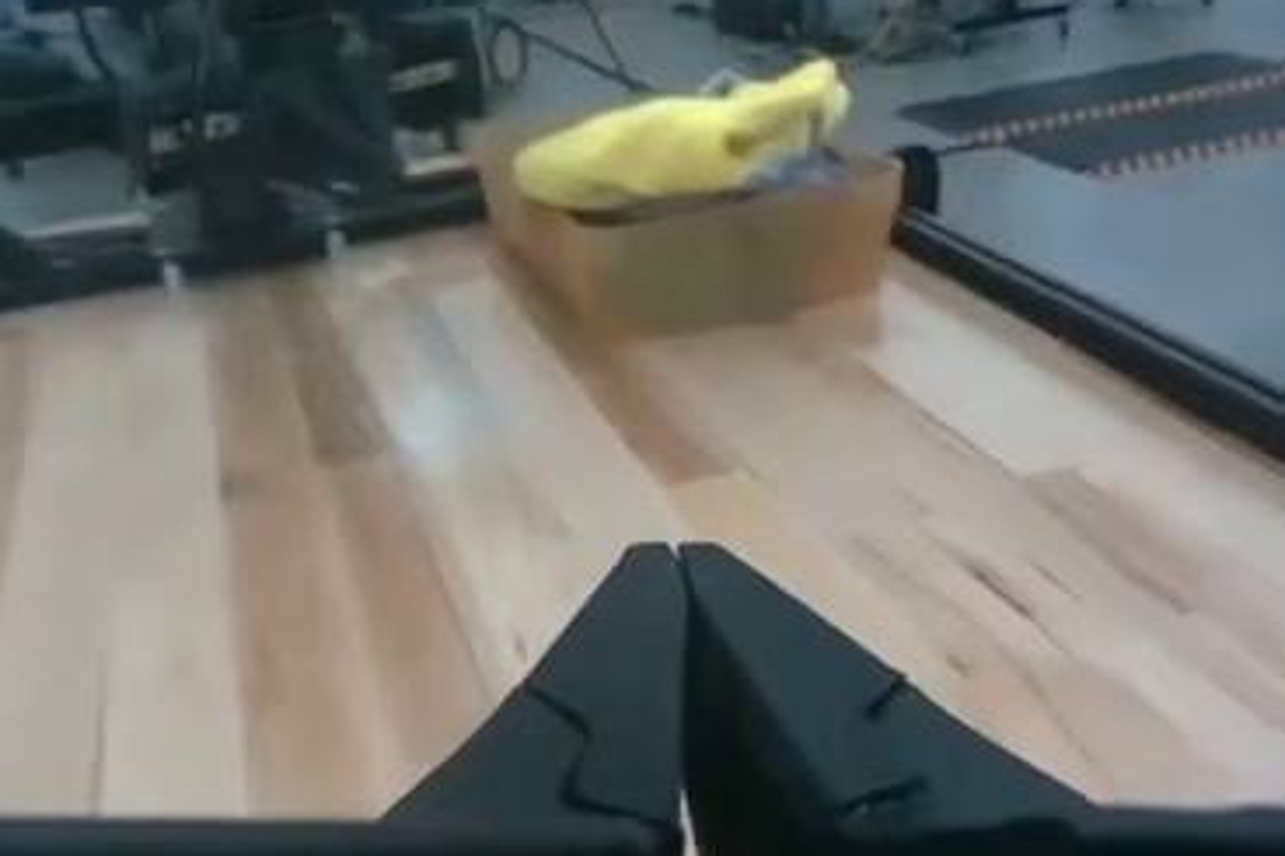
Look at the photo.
How long is the yellow microfiber towel physically? Reply in plain English. Answer: I make the yellow microfiber towel about 17.5 centimeters.
check: width of the yellow microfiber towel < 13 centimeters? Yes or no? Answer: yes
Find the depth of the yellow microfiber towel. Reply in plain English. Answer: Close to 56.1 centimeters.
From this vantage point, how far off is the box? Reply in plain English. Answer: Its depth is about 59.0 centimeters.
